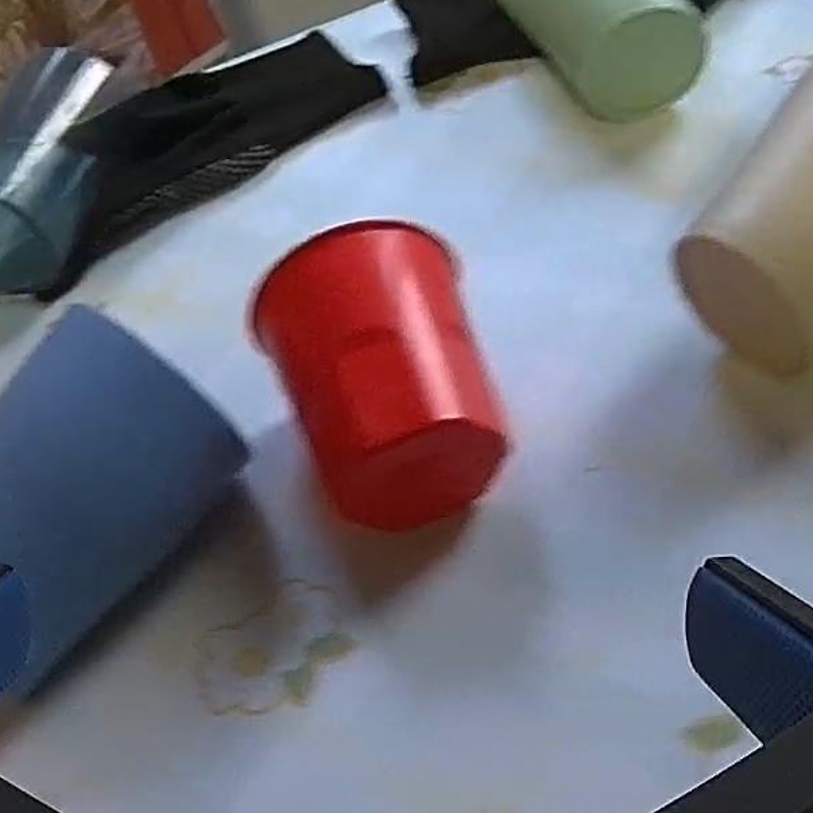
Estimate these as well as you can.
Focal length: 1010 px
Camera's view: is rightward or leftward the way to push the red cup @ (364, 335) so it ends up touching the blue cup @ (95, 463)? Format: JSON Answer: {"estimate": "leftward"}
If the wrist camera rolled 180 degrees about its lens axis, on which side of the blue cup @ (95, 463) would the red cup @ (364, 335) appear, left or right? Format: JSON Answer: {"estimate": "left"}
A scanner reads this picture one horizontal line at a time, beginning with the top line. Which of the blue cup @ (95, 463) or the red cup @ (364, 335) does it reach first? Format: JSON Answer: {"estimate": "the red cup"}
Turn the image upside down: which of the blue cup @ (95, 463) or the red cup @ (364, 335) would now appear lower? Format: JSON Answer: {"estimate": "the red cup"}
